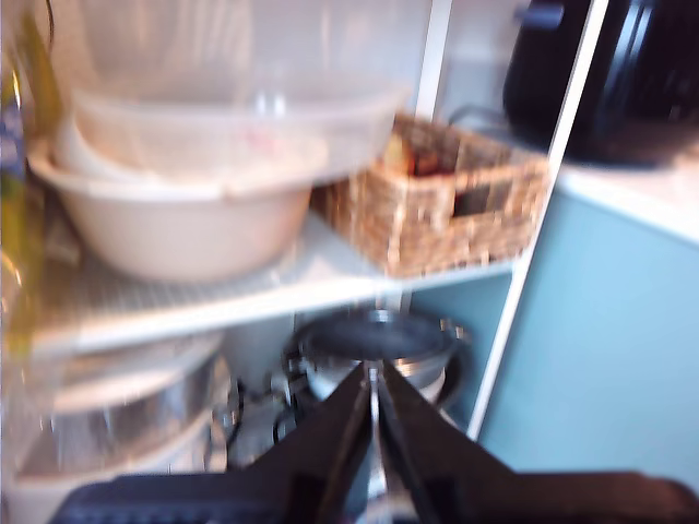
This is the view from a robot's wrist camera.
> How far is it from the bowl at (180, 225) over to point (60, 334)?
~11.8 cm.
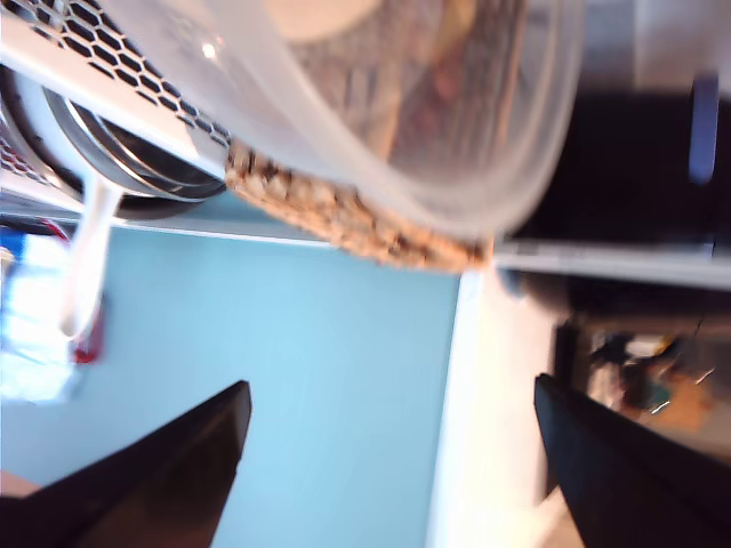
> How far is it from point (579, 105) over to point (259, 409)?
~45.3 cm.
